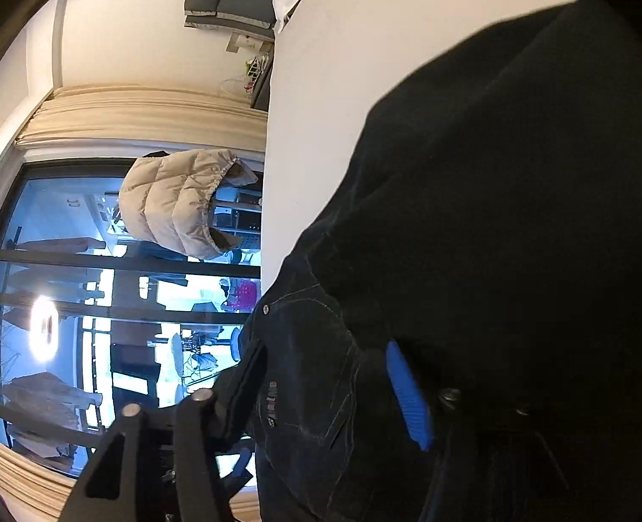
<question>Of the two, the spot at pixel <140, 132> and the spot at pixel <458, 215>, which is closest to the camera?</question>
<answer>the spot at pixel <458, 215></answer>
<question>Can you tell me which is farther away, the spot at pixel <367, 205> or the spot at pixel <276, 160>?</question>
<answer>The spot at pixel <276, 160> is deeper.</answer>
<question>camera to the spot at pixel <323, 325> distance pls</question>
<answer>Roughly 18.7 cm from the viewpoint.</answer>
